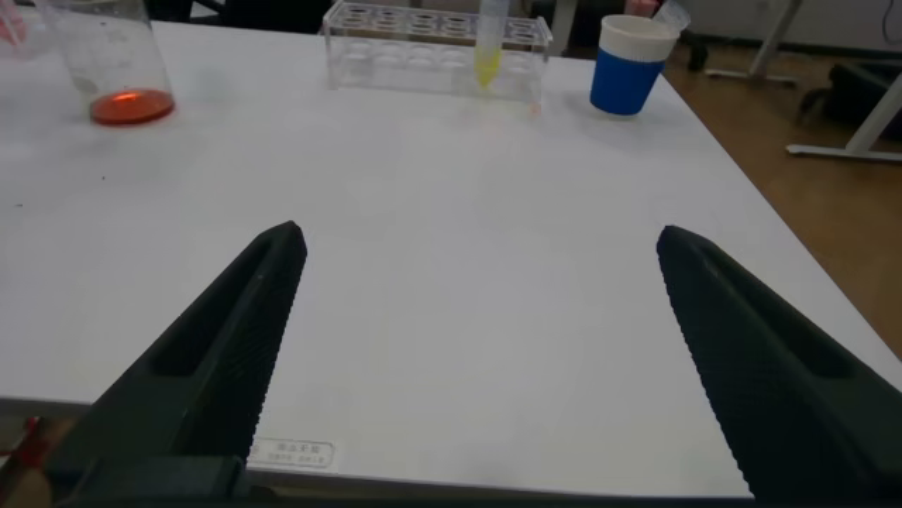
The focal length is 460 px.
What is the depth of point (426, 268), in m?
0.311
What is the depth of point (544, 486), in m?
0.212
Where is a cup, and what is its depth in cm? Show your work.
Location: (637, 41)
Opposite edges: (597, 60), (660, 71)
Apparent size = sqrt((660 - 597)**2 + (71 - 60)**2) = 64 px
True size ~ 6.3 cm
Depth = focal length * true size / apparent size = 460 * 6.3 / 64 = 45.3 cm
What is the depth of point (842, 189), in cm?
186.8
